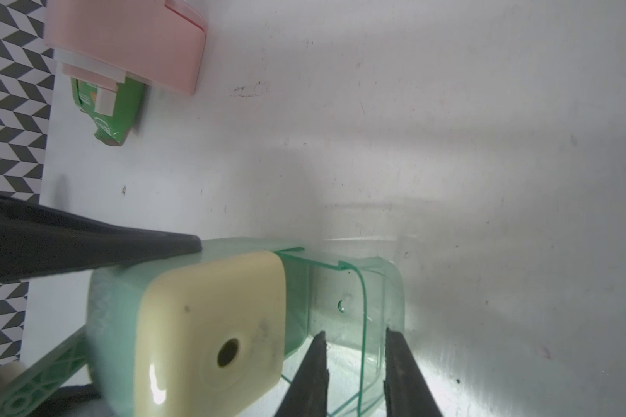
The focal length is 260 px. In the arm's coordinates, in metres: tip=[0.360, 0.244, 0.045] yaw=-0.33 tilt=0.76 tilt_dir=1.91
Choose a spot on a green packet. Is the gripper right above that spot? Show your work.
Green packet: pixel (112, 108)
Where the gripper would land: (379, 316)
Offset right in the picture ≈ -0.221 m
Offset up in the picture ≈ 0.127 m
Picture right, in the arm's axes = (cos(yaw), sin(yaw)) = (cos(-0.33), sin(-0.33)) = (0.946, -0.324)
Picture up, in the arm's axes = (-sin(yaw), cos(yaw)) = (0.324, 0.946)
Move = offset right × picture right + offset up × picture up = -0.221 × (0.946, -0.324) + 0.127 × (0.324, 0.946) = (-0.168, 0.192) m
Target = tip + move = (0.360, 0.244) + (-0.168, 0.192) = (0.192, 0.436) m
Length of the move = √((-0.168)² + 0.192²) = 0.255 m
Lined up (within 0.02 m)? 0.255 ≥ 0.02, so no
